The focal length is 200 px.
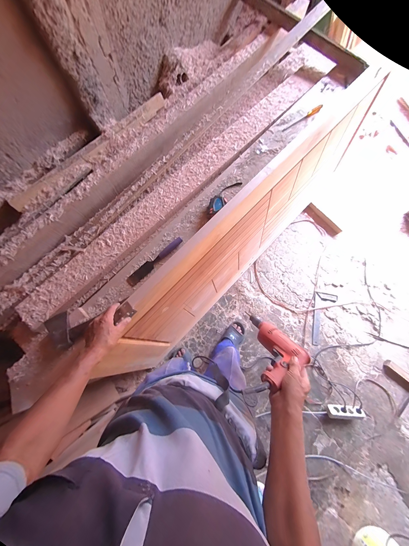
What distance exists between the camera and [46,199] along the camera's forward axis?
83.2 centimetres

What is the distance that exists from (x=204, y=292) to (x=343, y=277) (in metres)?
1.043

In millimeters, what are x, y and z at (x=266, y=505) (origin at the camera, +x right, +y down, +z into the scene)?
(104, 392, 343)

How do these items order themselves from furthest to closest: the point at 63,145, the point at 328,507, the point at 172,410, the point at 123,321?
the point at 328,507 > the point at 63,145 > the point at 123,321 > the point at 172,410

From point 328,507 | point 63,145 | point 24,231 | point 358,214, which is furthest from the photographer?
point 358,214

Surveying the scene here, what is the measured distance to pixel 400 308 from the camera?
1.364 m

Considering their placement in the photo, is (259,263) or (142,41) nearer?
(142,41)

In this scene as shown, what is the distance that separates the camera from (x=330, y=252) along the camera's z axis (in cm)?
145.6

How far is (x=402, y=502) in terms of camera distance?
1132 millimetres

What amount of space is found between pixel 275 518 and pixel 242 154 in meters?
1.033

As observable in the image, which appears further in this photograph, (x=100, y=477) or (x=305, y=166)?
(x=305, y=166)

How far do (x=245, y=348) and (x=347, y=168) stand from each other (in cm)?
147.7

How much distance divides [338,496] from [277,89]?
213.6 cm

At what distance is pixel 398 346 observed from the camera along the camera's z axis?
1.310m

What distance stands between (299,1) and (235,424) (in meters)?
1.855

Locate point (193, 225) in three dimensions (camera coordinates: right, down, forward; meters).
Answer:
(-0.042, -0.183, 0.783)

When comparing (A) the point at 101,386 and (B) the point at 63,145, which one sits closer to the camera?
(B) the point at 63,145

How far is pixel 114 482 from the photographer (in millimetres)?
201

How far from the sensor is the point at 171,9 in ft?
2.671

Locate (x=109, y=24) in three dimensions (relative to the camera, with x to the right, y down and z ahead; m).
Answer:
(-0.324, -0.846, 0.696)

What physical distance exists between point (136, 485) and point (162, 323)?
0.709 meters

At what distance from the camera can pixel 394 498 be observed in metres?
1.139

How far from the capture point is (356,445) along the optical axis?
1.191m
